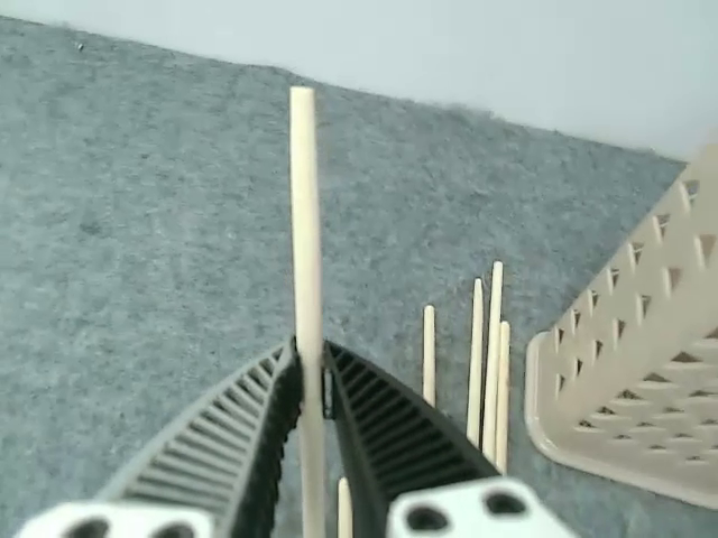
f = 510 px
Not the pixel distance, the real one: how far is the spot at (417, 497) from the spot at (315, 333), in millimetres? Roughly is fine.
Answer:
62 mm
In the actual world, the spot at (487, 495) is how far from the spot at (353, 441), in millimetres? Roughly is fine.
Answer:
28 mm
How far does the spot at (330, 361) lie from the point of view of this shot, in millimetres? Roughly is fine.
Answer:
124 mm
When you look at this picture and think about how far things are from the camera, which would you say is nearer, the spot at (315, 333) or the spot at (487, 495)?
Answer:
The spot at (487, 495)
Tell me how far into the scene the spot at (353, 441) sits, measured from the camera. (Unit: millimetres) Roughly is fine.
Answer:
96 mm
